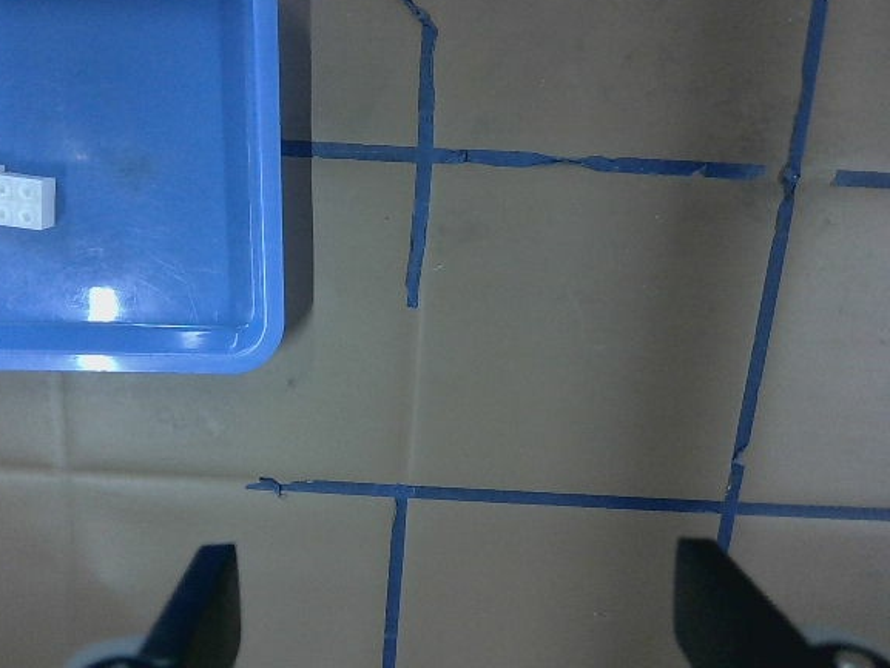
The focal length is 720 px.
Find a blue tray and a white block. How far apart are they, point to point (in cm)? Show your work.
Blue tray: at (104, 62), depth ≈ 44.9 cm
White block: at (20, 196), depth ≈ 45.0 cm
Gap in the image plane ≈ 9.9 cm
Depth gap = 45.0 - 44.9 = 0.1 cm
Total distance = √(gap in the image plane² + depth gap²) = √(9.9² + 0.1²) = 9.9 cm
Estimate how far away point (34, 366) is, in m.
0.47
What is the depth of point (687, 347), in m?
0.49
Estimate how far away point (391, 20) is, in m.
0.44
